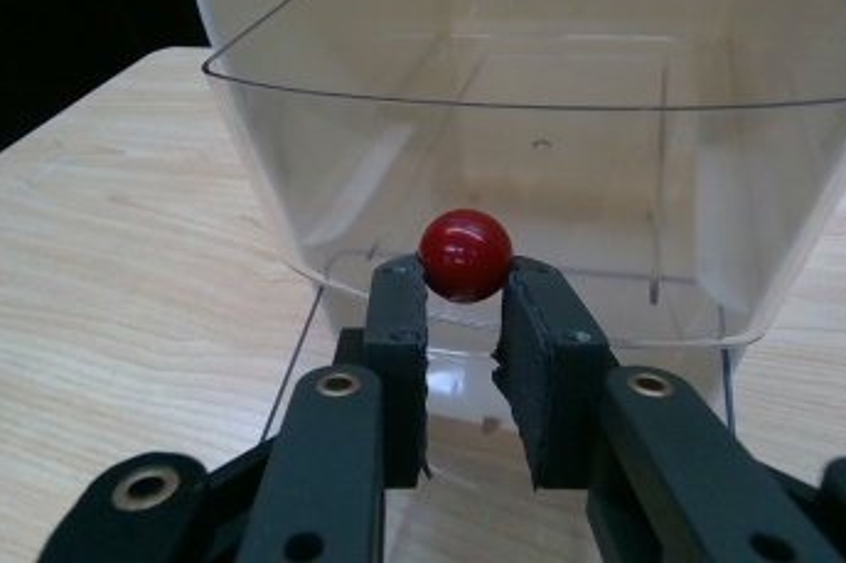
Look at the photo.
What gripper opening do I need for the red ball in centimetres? Roughly 1.9 centimetres.
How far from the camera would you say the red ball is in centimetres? Roughly 10.3 centimetres.
